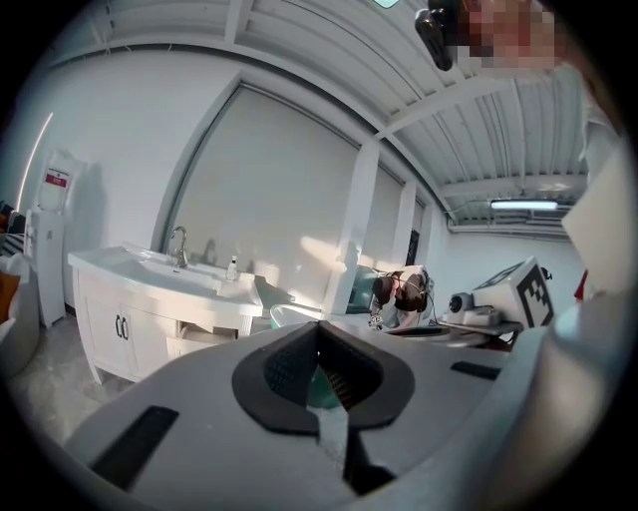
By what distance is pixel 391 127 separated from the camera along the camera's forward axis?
133.7cm

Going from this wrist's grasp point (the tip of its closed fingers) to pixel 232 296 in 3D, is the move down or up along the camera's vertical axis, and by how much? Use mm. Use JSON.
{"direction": "down", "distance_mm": 160}

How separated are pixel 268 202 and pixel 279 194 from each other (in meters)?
0.12

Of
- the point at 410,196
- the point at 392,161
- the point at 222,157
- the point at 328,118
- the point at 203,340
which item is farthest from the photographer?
the point at 410,196

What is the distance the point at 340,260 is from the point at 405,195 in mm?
1645

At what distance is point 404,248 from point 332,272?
1204 mm

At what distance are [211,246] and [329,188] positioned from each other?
1229 mm

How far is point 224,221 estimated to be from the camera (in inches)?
41.19

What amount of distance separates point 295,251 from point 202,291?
821mm

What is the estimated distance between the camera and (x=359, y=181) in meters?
1.59

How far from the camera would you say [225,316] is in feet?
1.87

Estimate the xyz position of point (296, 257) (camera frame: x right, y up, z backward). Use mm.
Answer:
(-198, -44, -1380)

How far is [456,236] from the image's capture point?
9.782 ft

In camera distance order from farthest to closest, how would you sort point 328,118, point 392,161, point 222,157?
1. point 392,161
2. point 328,118
3. point 222,157

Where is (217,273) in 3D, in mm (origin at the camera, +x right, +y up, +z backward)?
(-677, -140, -902)

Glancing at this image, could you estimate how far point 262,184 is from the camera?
3.825 ft

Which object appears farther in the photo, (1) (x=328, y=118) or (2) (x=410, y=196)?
(2) (x=410, y=196)

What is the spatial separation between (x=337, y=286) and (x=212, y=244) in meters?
1.19

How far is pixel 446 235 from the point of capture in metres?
2.96

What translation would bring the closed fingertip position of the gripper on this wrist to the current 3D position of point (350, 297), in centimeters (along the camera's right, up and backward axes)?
(42.0, -53.6, -179.9)

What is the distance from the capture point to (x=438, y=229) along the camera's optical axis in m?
2.63

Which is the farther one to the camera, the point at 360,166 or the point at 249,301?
the point at 360,166

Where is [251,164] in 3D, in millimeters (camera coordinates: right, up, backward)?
(-558, 753, -1098)

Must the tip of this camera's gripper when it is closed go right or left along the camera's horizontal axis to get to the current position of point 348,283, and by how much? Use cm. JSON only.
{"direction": "right", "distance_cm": 31.1}

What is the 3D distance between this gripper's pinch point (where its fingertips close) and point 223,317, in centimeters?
66.0

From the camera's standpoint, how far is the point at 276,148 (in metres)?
1.19
